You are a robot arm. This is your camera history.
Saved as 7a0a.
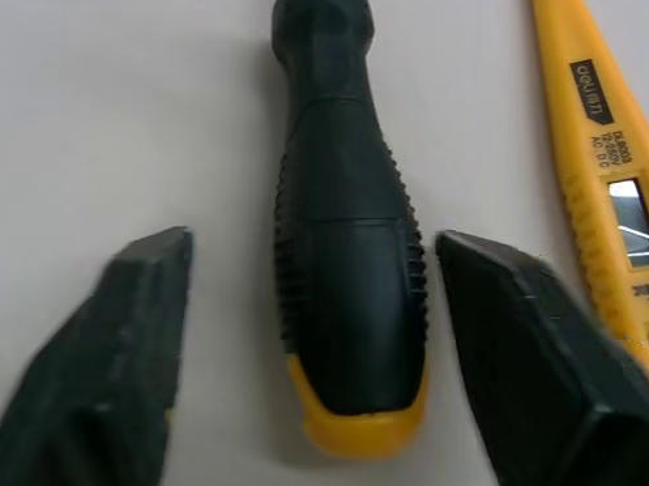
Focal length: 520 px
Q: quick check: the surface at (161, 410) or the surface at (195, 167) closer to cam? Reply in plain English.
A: The surface at (161, 410), it seems.
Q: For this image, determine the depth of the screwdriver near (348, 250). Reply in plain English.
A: 0.084m.
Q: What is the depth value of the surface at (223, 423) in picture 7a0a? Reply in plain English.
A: The camera is 0.089m from the surface at (223, 423) in picture 7a0a.
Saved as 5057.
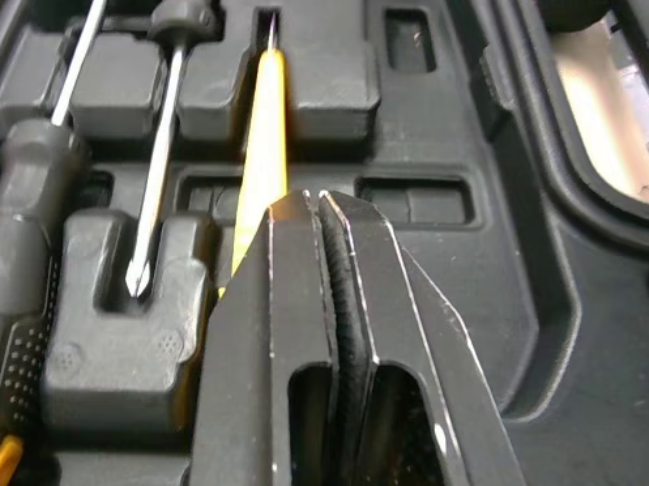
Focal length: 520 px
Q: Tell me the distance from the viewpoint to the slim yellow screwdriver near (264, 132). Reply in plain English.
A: Roughly 0.116m.
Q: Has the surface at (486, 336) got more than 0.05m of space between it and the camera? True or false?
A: true
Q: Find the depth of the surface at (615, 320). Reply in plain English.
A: That's 0.099m.
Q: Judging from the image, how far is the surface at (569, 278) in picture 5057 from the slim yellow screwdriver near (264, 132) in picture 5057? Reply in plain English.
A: About 0.070m, straight-line.
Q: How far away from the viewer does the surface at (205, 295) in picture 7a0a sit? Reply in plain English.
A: Estimated at 0.095m.
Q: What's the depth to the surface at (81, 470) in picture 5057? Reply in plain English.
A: Looks like 0.093m.
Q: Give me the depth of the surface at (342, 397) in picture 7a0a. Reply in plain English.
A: It's about 0.079m away.
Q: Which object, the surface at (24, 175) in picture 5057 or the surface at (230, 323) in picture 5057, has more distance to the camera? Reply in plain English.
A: The surface at (24, 175) in picture 5057 is the more distant one.
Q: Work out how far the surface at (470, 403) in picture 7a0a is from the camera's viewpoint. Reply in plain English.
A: 0.088m.
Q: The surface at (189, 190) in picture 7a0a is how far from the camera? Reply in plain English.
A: The depth is 0.103m.
